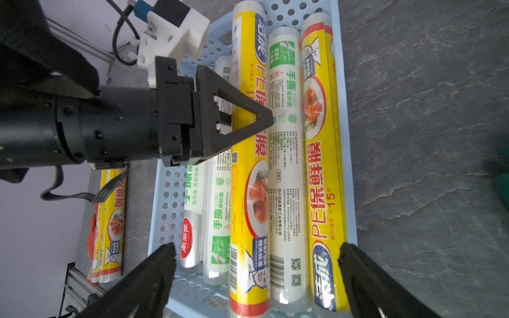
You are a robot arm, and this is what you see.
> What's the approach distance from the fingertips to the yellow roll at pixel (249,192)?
7.7 cm.
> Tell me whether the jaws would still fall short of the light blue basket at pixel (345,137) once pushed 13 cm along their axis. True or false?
False.
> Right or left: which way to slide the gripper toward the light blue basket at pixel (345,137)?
Right.
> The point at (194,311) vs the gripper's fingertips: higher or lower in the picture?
Lower.
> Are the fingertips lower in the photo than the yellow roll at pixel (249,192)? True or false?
True.
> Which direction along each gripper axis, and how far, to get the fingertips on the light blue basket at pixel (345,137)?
Right 6.9 cm; up 3.8 cm; forward 6.7 cm.
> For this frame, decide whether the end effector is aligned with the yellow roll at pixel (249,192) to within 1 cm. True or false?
False.
